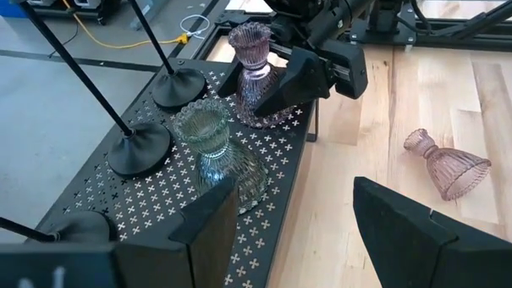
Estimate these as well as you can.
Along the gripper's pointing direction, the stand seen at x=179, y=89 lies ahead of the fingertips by 228 mm.
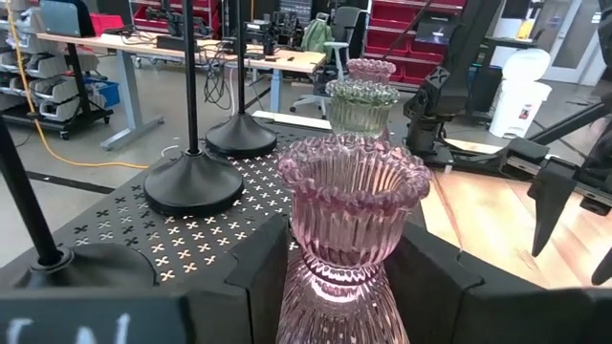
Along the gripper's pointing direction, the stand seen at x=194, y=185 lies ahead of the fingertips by 90 mm.
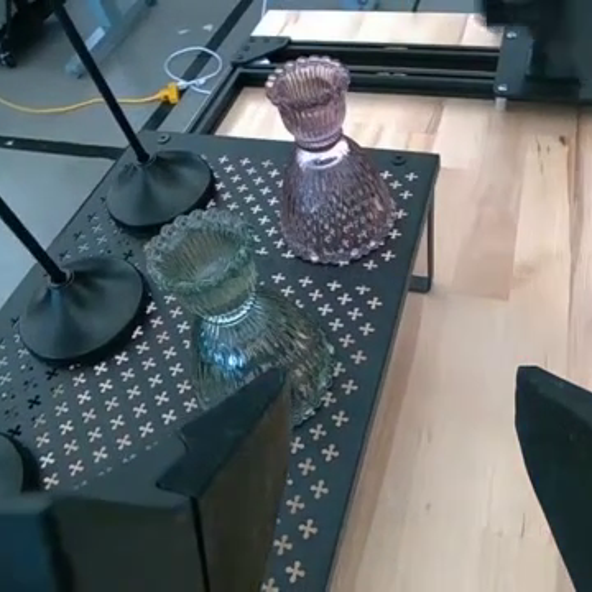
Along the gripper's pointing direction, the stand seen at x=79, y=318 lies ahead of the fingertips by 150 mm.
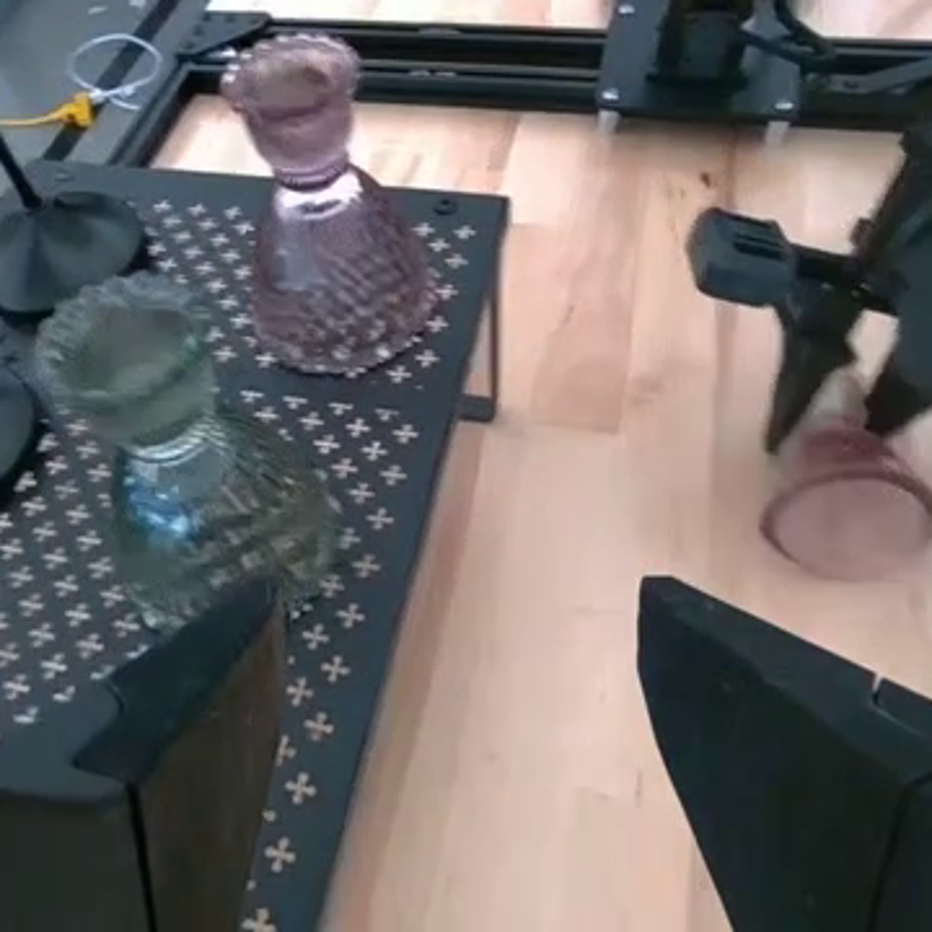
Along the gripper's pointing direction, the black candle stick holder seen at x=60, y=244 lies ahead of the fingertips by 227 mm.
